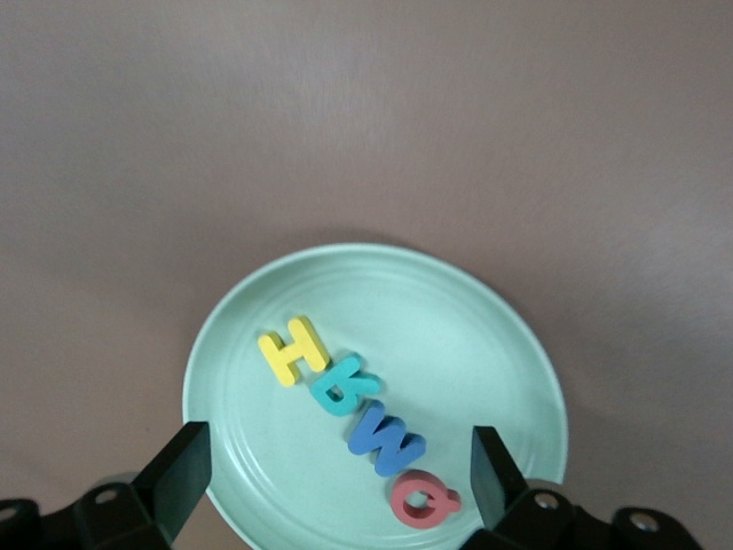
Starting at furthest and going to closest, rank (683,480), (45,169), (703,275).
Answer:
(45,169)
(683,480)
(703,275)

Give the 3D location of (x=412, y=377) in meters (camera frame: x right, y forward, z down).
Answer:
(0.023, 0.239, 0.053)

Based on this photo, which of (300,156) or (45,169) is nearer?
(300,156)

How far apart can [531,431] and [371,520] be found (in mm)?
110

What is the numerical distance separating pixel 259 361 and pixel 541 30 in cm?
21.9

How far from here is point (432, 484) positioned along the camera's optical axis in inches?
9.52

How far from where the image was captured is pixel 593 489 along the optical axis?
240mm

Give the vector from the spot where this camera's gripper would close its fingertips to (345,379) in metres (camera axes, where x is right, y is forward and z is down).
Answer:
(-0.003, 0.074, -0.009)

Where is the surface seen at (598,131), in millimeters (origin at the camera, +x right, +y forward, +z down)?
(106, 205, -69)

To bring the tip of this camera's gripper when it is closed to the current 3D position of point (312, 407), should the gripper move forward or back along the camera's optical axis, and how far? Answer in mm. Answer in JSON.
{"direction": "forward", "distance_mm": 89}

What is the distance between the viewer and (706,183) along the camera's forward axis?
7.94 inches

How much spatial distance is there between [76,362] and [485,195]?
0.887 feet

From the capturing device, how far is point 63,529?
0.100 meters

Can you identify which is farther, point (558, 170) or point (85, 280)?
point (85, 280)

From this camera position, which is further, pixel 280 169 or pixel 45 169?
pixel 45 169

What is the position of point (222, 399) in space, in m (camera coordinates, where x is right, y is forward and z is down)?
(-0.084, 0.252, 0.068)

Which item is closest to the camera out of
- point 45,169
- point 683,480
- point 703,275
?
point 703,275

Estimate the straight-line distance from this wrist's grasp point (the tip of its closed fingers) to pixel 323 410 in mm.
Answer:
91

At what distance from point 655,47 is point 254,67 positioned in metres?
0.188

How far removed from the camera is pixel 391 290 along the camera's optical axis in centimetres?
23.0

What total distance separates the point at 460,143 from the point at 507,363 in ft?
0.367

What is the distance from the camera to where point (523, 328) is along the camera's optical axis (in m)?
0.199

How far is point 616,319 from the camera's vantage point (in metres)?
0.220

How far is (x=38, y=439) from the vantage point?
0.300 metres

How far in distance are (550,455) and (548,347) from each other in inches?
2.06

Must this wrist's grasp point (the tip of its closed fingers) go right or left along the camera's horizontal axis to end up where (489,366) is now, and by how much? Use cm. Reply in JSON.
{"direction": "right", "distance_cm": 7.2}

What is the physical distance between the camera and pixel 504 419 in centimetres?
23.2
